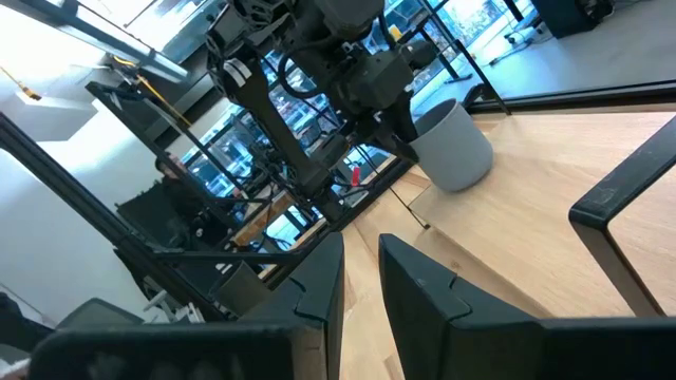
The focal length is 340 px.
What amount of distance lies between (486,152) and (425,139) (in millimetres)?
79

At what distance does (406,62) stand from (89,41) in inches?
113.05

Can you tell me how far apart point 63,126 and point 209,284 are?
3965 mm

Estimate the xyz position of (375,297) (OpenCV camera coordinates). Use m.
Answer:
(0.053, 0.148, 0.469)

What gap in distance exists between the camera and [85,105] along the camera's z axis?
3761 mm

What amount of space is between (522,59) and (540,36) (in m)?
0.32

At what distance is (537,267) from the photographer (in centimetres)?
25.8

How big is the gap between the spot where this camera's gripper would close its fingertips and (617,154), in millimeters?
292

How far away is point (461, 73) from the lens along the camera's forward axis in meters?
4.35

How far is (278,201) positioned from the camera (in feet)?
5.92

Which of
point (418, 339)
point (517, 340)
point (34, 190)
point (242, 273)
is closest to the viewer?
point (517, 340)

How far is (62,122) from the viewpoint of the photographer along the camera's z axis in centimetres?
358.4

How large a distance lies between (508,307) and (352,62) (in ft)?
1.08

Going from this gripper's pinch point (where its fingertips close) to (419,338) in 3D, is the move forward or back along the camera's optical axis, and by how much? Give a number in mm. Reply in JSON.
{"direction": "back", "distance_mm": 34}

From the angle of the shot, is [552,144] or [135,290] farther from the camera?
[135,290]

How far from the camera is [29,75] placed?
2.95m

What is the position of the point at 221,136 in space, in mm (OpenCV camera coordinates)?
(-1278, -574, 3809)

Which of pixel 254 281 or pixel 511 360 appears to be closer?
pixel 511 360

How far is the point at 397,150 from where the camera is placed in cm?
39.5

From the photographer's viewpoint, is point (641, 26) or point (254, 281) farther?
point (641, 26)

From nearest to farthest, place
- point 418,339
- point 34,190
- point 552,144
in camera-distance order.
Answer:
point 418,339 < point 552,144 < point 34,190

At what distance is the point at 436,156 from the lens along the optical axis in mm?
395

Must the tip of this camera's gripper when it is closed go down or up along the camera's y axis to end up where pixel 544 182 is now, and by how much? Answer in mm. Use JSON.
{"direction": "up", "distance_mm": 25}

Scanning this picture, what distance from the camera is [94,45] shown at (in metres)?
2.51

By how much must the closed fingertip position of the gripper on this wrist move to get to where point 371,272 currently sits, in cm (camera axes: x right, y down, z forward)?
(4.2, 11.1, 41.9)

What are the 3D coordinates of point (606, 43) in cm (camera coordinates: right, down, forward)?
(199.6, -106.9, 251.2)

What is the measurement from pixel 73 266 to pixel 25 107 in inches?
60.62
